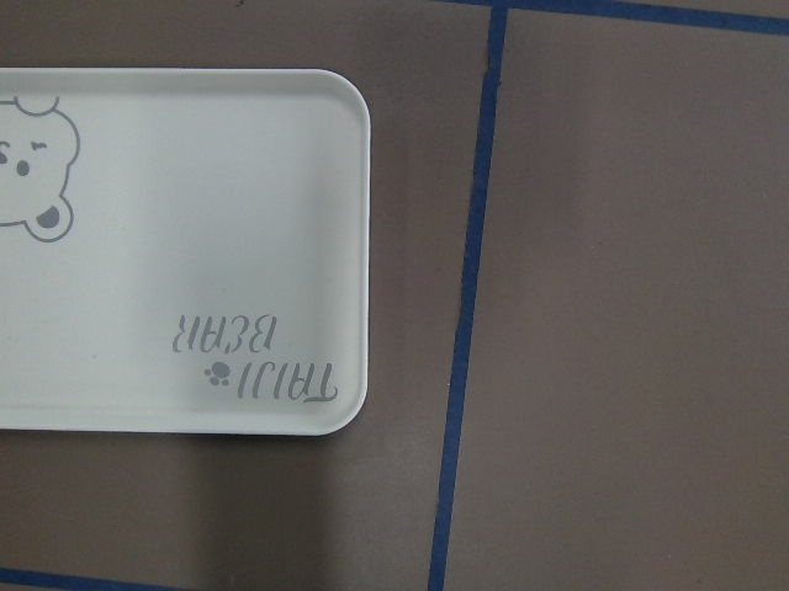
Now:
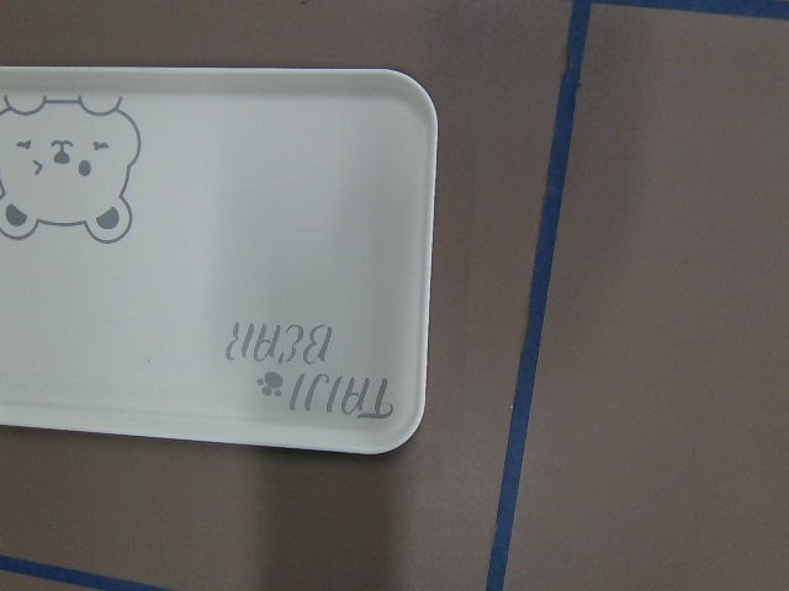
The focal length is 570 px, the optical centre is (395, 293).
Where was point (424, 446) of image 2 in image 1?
[368, 426]
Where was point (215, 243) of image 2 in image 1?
[157, 239]
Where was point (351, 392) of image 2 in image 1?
[297, 377]
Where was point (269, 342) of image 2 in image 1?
[215, 334]
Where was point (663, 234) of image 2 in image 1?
[579, 220]
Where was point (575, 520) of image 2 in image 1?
[510, 486]
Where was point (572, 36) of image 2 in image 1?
[492, 38]
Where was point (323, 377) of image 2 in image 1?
[269, 365]
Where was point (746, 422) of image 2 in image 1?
[658, 389]
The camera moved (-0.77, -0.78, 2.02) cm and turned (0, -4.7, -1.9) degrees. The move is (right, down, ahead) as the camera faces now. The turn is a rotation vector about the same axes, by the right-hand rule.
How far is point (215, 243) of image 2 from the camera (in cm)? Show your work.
Match in image 1: (157, 239)
Lens distortion: small
With the camera's turn undone = (157, 239) rotated by (0, 4.7, 1.9) degrees = (212, 234)
Parallax in y = 234 - 243 = -9 px, too small to triangulate
Depth ≈ 35.1 cm
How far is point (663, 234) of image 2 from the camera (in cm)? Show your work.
Match in image 1: (579, 220)
Lens distortion: small
With the camera's turn undone = (579, 220) rotated by (0, 4.7, 1.9) degrees = (635, 225)
Parallax in x = 635 - 663 = -28 px
Pixels from centre = 635 - 395 = 240 px
Depth = (focal length * move right - pixels from centre * move ahead) / parallax = (570 * (-0.77) - 240 * 2.02) / (-28) = (-438.9 - 484.8) / (-28) = -923.7 / (-28) = 33.0 cm
